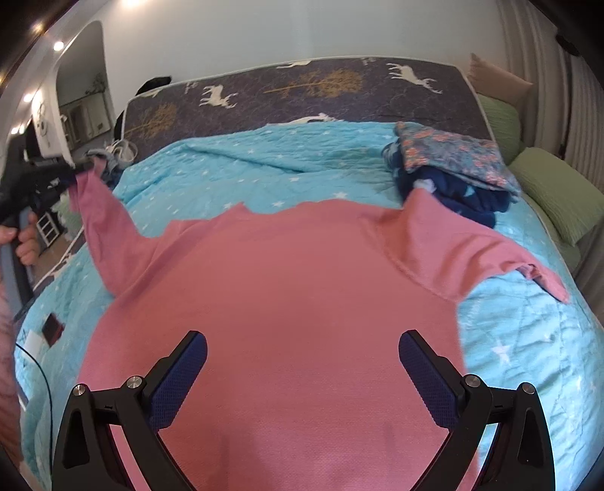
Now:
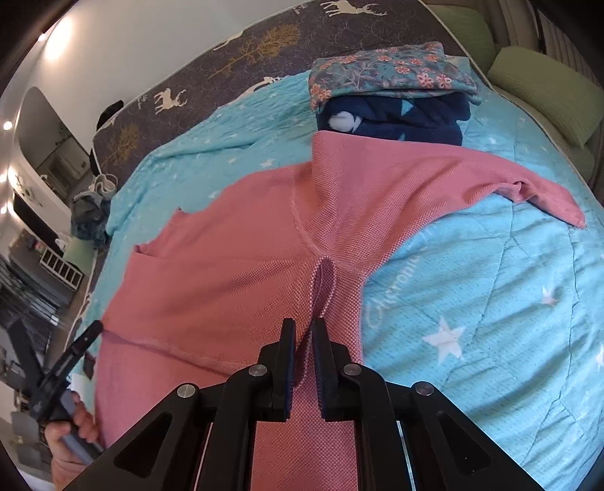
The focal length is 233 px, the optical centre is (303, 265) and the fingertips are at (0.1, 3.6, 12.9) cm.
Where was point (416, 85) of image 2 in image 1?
[483, 178]
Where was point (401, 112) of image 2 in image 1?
[465, 194]
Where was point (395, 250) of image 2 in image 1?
[469, 292]
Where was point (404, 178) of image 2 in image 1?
[467, 244]
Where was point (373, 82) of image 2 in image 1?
[457, 165]
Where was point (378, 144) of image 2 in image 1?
[449, 213]
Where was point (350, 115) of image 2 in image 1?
[432, 183]
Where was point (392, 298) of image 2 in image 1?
[469, 322]
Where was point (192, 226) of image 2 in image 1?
[259, 225]
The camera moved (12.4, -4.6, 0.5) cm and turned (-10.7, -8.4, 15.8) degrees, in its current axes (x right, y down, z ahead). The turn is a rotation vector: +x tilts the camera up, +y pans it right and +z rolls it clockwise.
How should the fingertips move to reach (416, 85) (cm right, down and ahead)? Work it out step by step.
Same point in image 1: (483, 178)
Lens distortion: too large to triangulate
Estimated depth ≈ 17.0 cm
Right of the camera ≈ 12.0 cm
Down from the camera ≈ -19.1 cm
Offset = (right, down, depth) - fingertips = (12.0, -19.1, 17.0) - (0.1, 3.6, 12.9) = (11.9, -22.7, 4.1) cm
Between the fingers? no
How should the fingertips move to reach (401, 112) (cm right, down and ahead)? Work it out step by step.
Same point in image 1: (465, 194)
Lens distortion: too large to triangulate
Estimated depth ≈ 20.9 cm
Right of the camera ≈ 11.3 cm
Down from the camera ≈ -17.6 cm
Offset = (right, down, depth) - fingertips = (11.3, -17.6, 20.9) - (0.1, 3.6, 12.9) = (11.2, -21.2, 8.0) cm
Between the fingers? no
